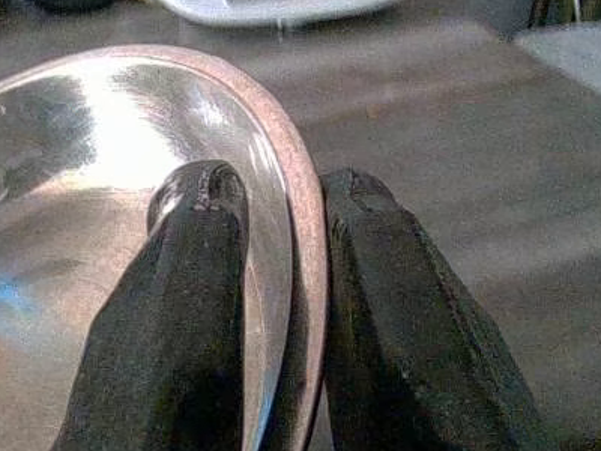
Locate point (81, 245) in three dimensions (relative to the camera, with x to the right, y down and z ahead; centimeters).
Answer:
(-6.1, 0.6, 16.4)

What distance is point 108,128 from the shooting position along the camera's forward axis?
0.526 feet

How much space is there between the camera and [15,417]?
140 mm

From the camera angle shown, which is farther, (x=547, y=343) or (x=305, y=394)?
(x=547, y=343)

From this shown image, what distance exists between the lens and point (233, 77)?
0.126 meters

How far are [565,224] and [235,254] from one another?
18.5 cm

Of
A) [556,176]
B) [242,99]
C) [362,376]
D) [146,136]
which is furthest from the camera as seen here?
[556,176]

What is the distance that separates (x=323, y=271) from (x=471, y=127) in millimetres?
245

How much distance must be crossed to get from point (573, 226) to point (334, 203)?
0.166 metres

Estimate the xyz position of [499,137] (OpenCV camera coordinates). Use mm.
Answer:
(92, -42, 294)

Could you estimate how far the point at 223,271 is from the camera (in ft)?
0.233

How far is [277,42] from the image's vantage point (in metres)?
0.448

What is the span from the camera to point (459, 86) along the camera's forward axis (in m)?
0.355

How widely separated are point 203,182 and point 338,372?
1.36 inches

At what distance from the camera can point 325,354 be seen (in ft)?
0.253

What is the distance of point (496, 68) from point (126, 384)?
0.359 m

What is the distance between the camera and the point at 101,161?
0.166 metres

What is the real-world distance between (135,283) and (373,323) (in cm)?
2.8

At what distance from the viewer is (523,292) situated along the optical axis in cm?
20.1

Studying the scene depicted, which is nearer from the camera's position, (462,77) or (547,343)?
(547,343)

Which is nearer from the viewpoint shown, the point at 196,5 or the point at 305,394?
the point at 305,394

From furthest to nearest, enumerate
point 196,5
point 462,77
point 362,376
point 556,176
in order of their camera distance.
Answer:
point 196,5 > point 462,77 > point 556,176 > point 362,376

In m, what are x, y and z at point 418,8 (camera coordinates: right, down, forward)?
(0.095, -0.177, 0.493)
